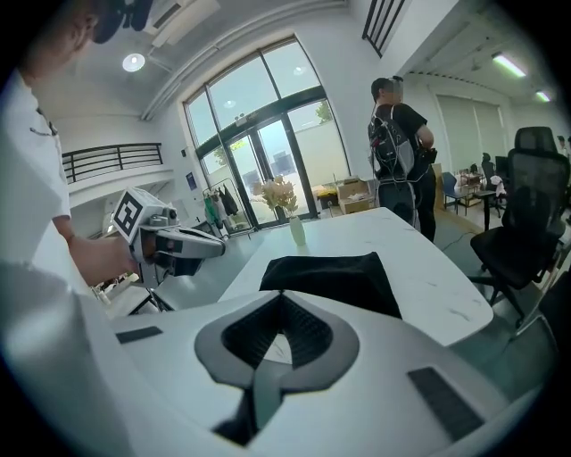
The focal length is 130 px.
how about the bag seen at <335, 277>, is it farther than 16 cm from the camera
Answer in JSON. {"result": true}
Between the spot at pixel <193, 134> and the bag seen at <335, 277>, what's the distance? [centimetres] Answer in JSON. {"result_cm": 468.5}
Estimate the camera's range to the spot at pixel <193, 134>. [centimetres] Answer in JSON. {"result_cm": 300.4}
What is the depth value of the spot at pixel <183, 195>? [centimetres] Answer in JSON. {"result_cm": 349.4}
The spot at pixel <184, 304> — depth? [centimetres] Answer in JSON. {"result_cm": 154.8}
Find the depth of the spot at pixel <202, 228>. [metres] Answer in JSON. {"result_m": 3.524}
